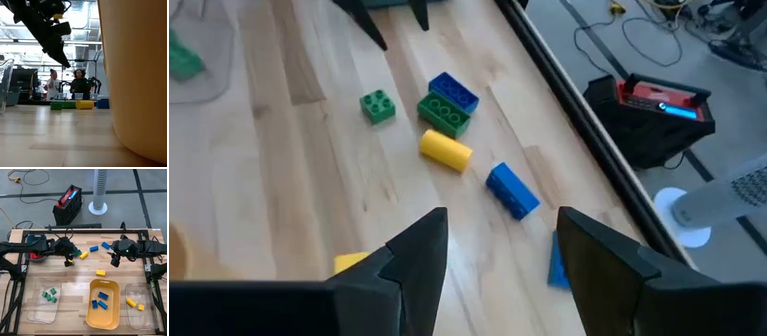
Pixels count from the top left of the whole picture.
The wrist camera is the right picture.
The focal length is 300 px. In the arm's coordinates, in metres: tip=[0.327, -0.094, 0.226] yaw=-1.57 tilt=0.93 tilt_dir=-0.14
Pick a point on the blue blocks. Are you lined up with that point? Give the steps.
Blue blocks: pixel (512, 191)
Going straight down, the gripper lands at: (439, 306)
Offset right in the picture ≈ 0.071 m
Offset up in the picture ≈ 0.118 m
Picture right, in the arm's axes = (cos(yaw), sin(yaw)) = (cos(-1.57), sin(-1.57)) = (0.001, -1.000)
Picture up, in the arm's axes = (-sin(yaw), cos(yaw)) = (1.000, 0.001)
Move = offset right · picture right + offset up · picture up = 0.071 · (0.001, -1.000) + 0.118 · (1.000, 0.001) = (0.118, -0.071) m
New position = tip + move = (0.327, -0.094) + (0.118, -0.071) = (0.445, -0.165) m
Distance to move = √(0.118² + (-0.071)²) = 0.138 m
Lined up (within 0.02 m)? 0.138 ≥ 0.02, so no
